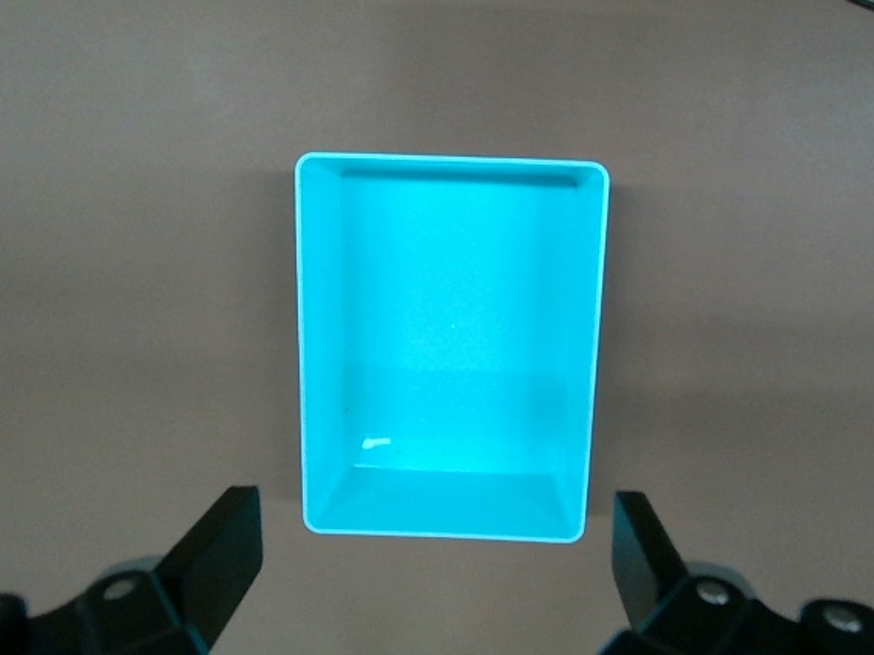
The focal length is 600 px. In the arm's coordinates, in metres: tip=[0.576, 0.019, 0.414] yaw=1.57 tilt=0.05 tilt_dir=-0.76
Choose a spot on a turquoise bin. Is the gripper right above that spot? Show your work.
Turquoise bin: pixel (452, 270)
Going straight down, the gripper lands at: (480, 283)
Offset right in the picture ≈ -0.026 m
Offset up in the picture ≈ 0.012 m
Picture right, in the arm's axes = (cos(yaw), sin(yaw)) = (cos(1.57), sin(1.57)) = (0.001, 1.000)
Picture up, in the arm's axes = (-sin(yaw), cos(yaw)) = (-1.000, 0.001)
Move = offset right × picture right + offset up × picture up = -0.026 × (0.001, 1.000) + 0.012 × (-1.000, 0.001) = (-0.012, -0.026) m
New position = tip + move = (0.576, 0.019) + (-0.012, -0.026) = (0.564, -0.007) m
Length of the move = √((-0.012)² + (-0.026)²) = 0.029 m
Lined up (within 0.02 m)? 0.029 ≥ 0.02, so no
